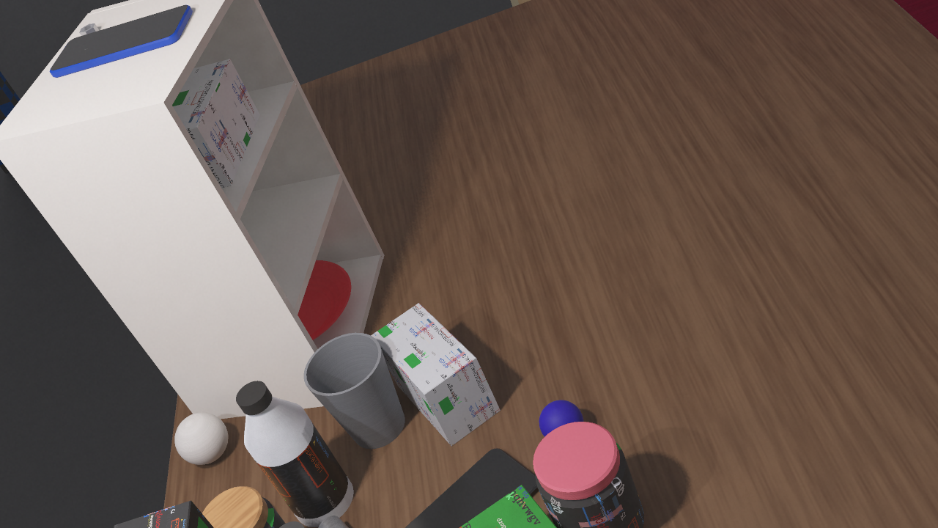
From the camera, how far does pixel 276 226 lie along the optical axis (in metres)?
1.17

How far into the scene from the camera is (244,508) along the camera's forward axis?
878 millimetres

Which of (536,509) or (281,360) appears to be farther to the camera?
(281,360)

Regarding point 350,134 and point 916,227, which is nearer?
point 916,227

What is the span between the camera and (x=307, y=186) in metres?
1.21

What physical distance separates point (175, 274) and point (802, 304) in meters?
0.63

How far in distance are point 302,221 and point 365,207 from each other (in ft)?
0.80

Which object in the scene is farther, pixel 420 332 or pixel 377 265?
pixel 377 265

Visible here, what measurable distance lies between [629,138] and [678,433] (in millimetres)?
487

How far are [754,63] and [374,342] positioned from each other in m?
0.68

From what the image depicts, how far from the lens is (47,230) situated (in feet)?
10.27

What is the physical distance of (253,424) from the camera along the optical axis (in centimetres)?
92.8

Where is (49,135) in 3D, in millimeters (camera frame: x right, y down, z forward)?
(-376, -115, 909)

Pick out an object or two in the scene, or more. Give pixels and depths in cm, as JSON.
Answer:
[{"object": "cup", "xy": [361, 403], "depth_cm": 100.2}, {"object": "ball", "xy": [201, 438], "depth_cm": 108.4}]

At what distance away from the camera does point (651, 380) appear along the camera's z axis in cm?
100.9

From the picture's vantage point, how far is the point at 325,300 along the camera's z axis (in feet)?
4.10

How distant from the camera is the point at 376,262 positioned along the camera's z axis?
128.0 cm

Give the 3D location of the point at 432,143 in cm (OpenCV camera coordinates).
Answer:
(-5.2, -17.4, 146.1)
